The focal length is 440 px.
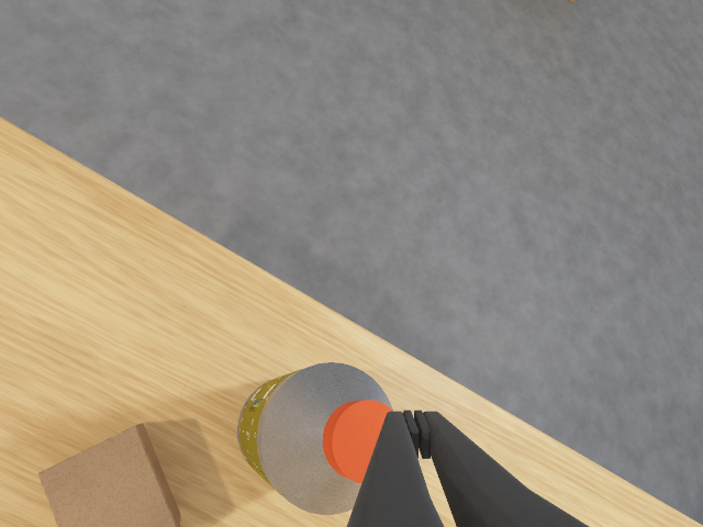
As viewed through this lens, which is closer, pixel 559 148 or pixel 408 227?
pixel 408 227

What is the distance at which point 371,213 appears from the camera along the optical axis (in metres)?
1.13

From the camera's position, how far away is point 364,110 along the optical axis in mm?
1226

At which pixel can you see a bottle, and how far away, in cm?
(313, 434), 18.2 cm

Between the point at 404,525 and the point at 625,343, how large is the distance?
58.35 inches

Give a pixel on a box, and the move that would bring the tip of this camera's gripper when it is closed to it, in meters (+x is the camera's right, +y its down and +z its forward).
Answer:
(112,485), offset (-0.142, 0.069, 0.099)

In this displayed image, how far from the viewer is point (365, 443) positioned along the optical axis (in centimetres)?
16.6

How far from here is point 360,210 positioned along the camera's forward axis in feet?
3.69

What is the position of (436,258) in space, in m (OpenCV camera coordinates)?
(0.226, -0.013, 1.158)

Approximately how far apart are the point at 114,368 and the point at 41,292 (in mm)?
68

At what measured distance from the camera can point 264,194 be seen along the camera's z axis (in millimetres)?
1046

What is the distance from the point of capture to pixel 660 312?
1384 mm

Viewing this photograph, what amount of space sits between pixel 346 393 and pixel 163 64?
3.666 ft

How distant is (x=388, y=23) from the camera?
1.36 metres

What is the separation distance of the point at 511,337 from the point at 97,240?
42.17 inches

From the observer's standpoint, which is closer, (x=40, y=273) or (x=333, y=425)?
(x=333, y=425)

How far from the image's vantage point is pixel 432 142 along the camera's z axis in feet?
4.18

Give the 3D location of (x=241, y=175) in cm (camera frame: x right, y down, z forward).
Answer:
(-26.3, -21.1, 104.1)

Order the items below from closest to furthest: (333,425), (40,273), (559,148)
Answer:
1. (333,425)
2. (40,273)
3. (559,148)
